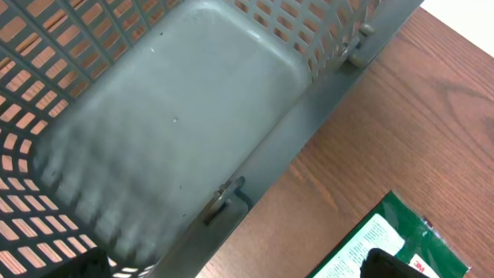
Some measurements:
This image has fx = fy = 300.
> Before grasping the grey basket @ <178, 132>, should you move the gripper right? Answer yes or no.
no
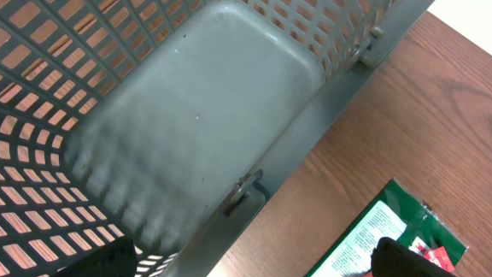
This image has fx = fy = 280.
> Before grasping the basket @ <191, 128>, should you move the gripper right? Answer yes or no.
no
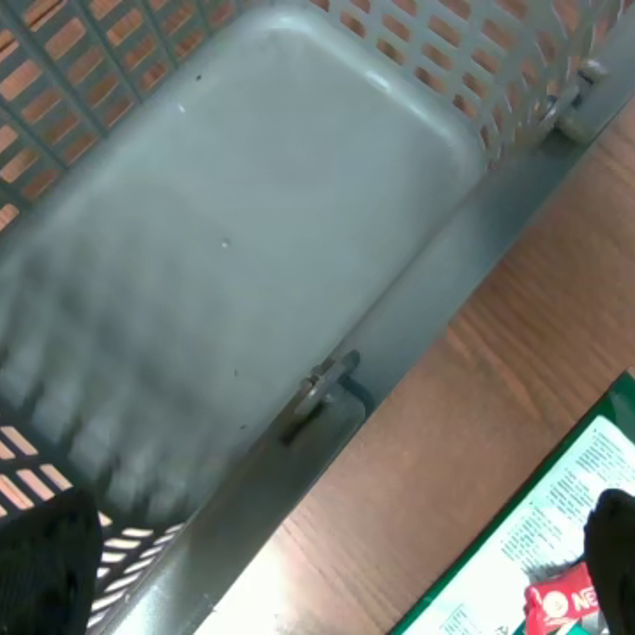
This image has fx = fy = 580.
> Before grasping the green packet @ <561, 507>, should you move the gripper right? Answer yes or no.
yes
